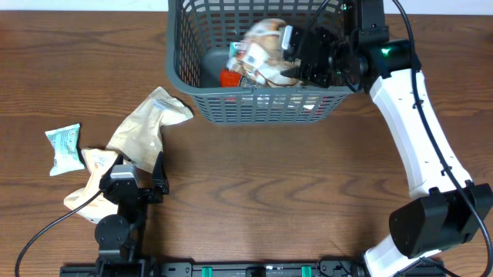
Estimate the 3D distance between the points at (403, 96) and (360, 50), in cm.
10.3
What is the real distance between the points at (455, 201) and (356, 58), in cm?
24.8
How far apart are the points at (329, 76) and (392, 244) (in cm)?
32.4
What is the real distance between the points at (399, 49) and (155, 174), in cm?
48.7
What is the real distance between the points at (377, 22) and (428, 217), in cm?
30.7
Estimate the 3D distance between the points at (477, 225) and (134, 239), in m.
0.526
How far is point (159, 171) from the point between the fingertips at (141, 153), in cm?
7.8
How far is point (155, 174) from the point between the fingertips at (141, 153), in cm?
7.9
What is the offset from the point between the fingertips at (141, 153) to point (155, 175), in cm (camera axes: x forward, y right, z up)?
-5.5, 4.5, -4.0
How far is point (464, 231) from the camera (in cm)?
46.0
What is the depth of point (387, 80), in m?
0.495
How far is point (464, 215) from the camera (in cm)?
47.5
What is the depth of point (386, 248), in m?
0.602
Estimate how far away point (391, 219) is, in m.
0.515
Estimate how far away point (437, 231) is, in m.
0.445
